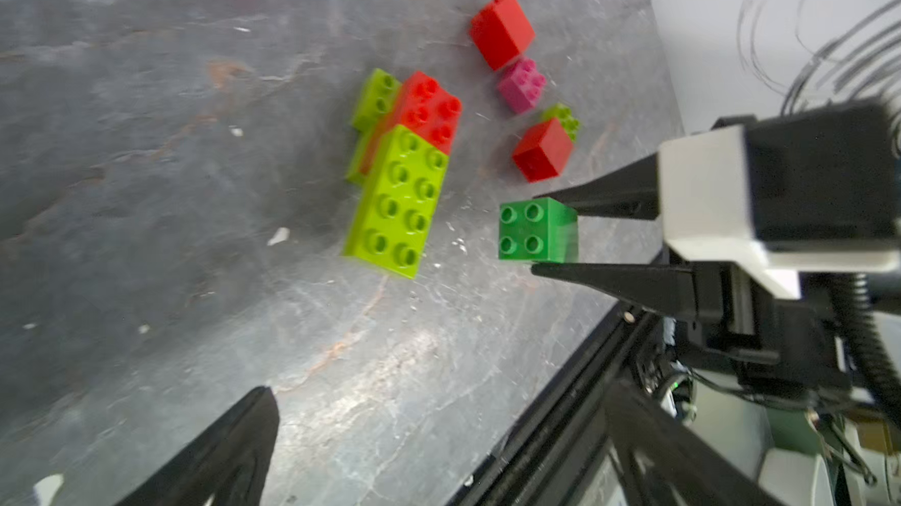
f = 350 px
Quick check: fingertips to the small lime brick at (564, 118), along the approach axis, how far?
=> Around 259 mm
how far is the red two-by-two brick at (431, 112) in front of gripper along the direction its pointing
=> Around 119 mm
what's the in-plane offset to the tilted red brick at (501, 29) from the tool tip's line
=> 50 mm to the right, 84 mm up
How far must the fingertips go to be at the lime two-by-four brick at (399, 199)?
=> Around 87 mm
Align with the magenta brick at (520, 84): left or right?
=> Right
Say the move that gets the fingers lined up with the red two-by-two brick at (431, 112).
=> 3 mm to the left, 49 mm up
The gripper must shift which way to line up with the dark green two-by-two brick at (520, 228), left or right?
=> Right
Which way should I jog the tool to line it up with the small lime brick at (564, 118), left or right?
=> Right
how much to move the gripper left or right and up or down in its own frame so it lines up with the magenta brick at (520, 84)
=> 70 mm to the right, 45 mm up
